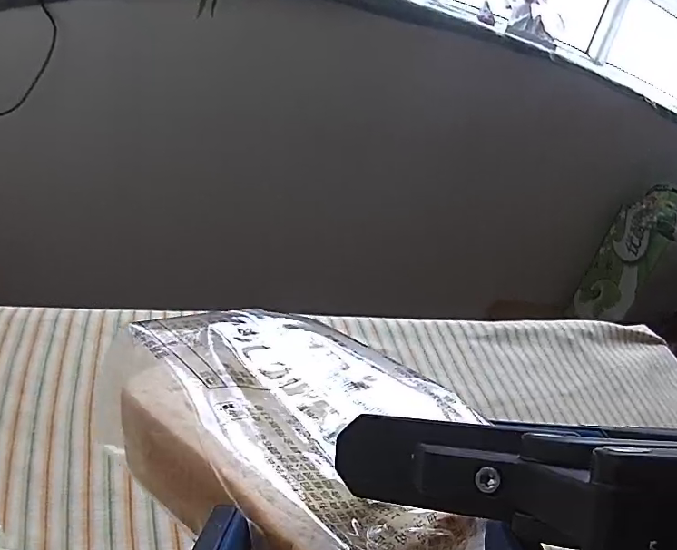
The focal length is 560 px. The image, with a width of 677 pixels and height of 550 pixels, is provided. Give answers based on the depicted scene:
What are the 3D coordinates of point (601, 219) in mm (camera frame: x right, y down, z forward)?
(447, -109, 886)

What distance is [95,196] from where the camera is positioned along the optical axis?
650 millimetres

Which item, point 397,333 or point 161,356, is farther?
point 397,333

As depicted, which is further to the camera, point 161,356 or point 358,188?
point 358,188

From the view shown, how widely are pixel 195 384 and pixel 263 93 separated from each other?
0.566 m

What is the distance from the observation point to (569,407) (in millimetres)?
346

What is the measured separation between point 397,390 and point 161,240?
0.608 meters

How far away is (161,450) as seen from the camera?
13.1 centimetres

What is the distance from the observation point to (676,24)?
1541mm

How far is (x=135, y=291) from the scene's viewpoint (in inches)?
28.85

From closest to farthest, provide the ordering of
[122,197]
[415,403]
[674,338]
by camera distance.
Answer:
[415,403] → [122,197] → [674,338]

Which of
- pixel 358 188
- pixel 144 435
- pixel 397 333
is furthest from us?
pixel 358 188

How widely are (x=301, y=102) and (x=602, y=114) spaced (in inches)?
18.18

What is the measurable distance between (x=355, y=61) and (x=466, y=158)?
8.49 inches

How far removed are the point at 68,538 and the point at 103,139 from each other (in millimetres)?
532

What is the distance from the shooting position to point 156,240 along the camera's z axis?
0.704 metres

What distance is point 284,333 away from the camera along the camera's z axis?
0.168 metres

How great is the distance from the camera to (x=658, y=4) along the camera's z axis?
147.7cm

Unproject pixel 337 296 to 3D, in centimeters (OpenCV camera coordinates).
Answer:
(-0.2, 3.2, 83.1)

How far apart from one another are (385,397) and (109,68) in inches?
22.74

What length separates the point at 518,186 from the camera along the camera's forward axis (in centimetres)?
80.9

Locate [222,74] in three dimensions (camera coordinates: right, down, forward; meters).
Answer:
(-0.136, -0.239, 0.620)

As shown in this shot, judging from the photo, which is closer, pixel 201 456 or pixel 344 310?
pixel 201 456
